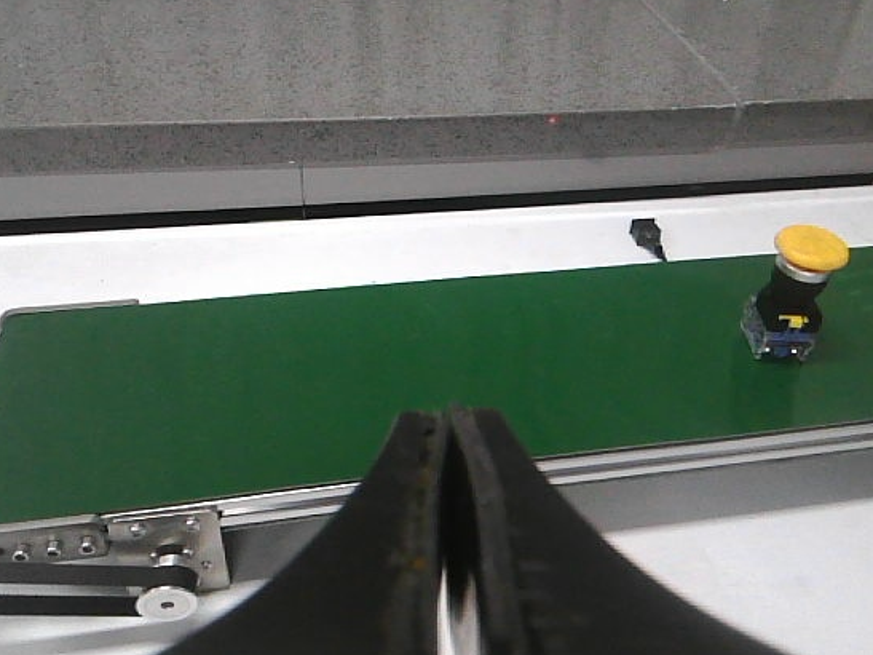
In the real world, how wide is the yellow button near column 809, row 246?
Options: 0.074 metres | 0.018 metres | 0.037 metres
0.037 metres
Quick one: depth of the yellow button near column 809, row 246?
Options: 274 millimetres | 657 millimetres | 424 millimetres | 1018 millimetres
424 millimetres
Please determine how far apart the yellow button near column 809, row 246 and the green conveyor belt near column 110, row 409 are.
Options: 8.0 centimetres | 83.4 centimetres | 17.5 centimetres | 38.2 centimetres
38.2 centimetres
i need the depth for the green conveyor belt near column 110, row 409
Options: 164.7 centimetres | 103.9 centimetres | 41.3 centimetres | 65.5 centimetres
41.3 centimetres
